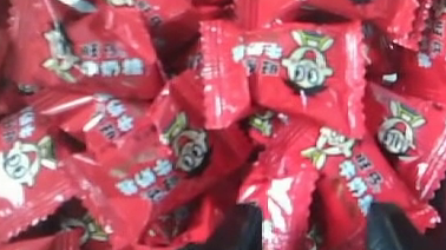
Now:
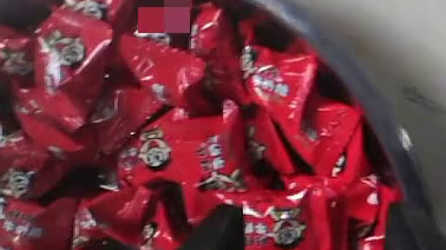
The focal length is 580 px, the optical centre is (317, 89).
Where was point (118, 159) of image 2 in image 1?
out of view
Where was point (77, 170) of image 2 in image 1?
out of view
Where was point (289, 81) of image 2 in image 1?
out of view
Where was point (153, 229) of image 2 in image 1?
out of view
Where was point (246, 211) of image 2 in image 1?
out of view
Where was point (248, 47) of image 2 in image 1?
out of view
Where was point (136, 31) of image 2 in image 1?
out of view
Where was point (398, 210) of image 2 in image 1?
on the gripper
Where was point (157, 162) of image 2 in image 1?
out of view
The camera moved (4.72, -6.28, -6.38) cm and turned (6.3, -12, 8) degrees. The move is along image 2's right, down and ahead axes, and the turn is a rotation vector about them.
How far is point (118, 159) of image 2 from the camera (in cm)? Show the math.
In image 1: out of view, so can't triangulate
Depth by eye ≈ 23.1 cm
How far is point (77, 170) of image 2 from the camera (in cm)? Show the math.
In image 1: out of view, so can't triangulate
Depth by eye ≈ 24.2 cm
